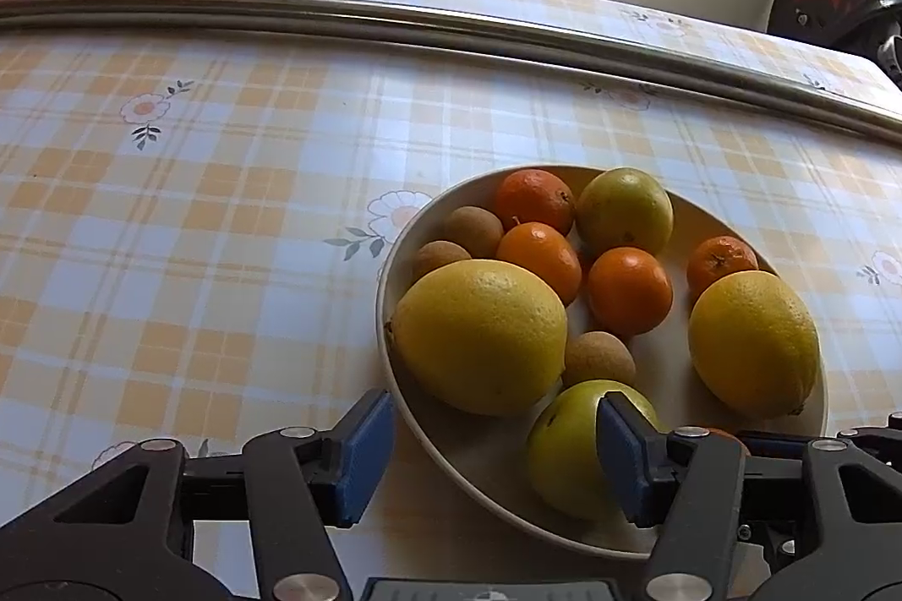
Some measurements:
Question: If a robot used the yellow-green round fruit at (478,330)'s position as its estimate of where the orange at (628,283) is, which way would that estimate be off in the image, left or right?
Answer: left

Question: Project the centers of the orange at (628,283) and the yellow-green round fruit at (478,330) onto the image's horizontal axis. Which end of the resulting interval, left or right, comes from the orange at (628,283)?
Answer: right

